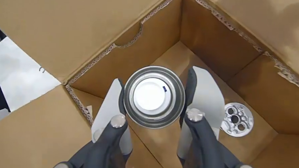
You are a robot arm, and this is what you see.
required jaw opening for the cylindrical metal spray can at (154, 97): 4 cm
